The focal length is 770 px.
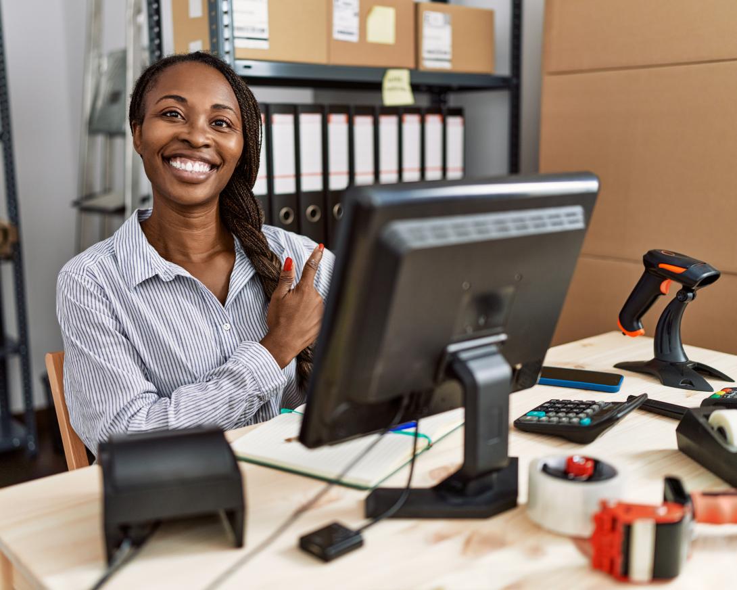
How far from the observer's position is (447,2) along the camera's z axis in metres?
2.43

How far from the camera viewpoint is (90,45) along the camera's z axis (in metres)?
2.87

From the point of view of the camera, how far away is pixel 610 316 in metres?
1.94

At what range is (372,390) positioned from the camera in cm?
74

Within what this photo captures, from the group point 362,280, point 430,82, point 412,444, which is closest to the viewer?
point 362,280

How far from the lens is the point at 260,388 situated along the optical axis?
3.98 feet

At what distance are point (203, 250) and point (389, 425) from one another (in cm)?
71

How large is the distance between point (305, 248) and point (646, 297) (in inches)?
26.1

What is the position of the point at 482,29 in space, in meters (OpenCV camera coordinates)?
(0.33, -0.76, 2.21)

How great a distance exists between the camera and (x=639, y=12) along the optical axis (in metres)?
1.75

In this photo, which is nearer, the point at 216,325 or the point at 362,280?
the point at 362,280

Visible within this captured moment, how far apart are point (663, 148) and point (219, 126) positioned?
102 centimetres

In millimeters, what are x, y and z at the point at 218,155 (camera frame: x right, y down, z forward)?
(-268, -250, 1374)

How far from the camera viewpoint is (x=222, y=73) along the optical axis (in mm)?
1386

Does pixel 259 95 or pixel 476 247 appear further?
pixel 259 95

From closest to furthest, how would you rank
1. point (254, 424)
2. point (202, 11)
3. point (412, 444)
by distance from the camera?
point (412, 444) → point (254, 424) → point (202, 11)

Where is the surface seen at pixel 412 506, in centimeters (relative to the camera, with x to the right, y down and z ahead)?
(5, 23, 83)

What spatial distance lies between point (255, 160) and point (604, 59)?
3.02 feet

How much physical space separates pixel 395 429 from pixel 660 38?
1.20m

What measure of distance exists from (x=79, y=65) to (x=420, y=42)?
1.64m

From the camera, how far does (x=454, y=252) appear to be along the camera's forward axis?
0.72m

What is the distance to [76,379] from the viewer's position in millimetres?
1169

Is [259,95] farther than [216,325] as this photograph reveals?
Yes
